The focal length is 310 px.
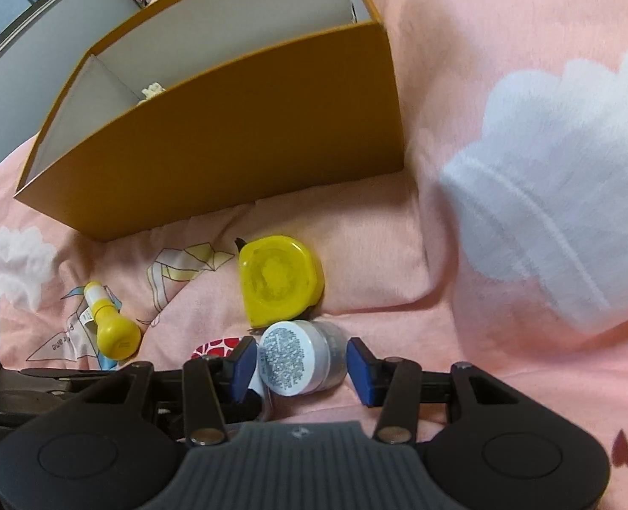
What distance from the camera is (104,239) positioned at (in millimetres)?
265

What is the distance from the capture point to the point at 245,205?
0.231m

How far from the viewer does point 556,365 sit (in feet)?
0.348

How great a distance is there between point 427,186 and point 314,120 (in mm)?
69

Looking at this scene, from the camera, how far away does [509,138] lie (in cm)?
9.4

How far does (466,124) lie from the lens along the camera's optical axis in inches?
4.33

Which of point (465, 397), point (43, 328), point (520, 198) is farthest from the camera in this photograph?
point (43, 328)

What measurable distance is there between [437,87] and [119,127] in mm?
164

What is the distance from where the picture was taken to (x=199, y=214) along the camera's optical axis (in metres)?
0.240

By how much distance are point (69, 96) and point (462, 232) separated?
36.9cm

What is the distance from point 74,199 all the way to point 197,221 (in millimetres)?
106

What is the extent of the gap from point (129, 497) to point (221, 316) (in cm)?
17.6

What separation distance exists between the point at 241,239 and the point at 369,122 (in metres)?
0.114

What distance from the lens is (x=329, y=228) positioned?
0.640ft

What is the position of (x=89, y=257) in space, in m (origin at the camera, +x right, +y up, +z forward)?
(-0.223, 0.000, 0.261)

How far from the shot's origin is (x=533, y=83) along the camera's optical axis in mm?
81

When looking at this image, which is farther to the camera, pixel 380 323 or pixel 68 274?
pixel 68 274

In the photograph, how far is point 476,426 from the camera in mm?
55

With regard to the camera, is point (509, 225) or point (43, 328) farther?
point (43, 328)

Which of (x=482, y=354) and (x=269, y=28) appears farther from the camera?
(x=269, y=28)

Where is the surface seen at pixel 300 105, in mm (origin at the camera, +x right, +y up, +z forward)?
(-6, 75, 147)

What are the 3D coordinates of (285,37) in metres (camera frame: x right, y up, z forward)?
(-0.028, 0.242, 0.291)

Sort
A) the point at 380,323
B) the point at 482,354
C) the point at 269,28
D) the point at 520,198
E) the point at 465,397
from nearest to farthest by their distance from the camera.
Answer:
the point at 465,397 < the point at 520,198 < the point at 482,354 < the point at 380,323 < the point at 269,28
